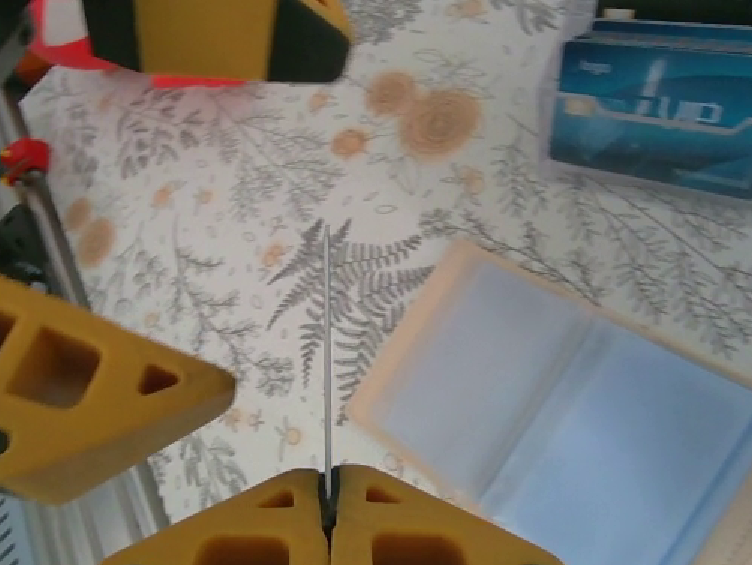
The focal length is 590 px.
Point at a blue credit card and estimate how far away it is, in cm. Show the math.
Pixel: (686, 119)
Opposite edges: (673, 183), (685, 50)
Size in pixels = √((685 − 673)² + (183 − 50)²) = 134 px
Real size ≈ 5.4 cm
Depth = focal length × real size ÷ size in pixels = 590 × 5.4 ÷ 134 = 23.8 cm
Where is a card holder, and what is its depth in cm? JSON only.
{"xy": [632, 457], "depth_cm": 22.6}
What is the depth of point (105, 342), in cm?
8.9
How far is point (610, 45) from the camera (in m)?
0.24
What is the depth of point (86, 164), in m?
0.48
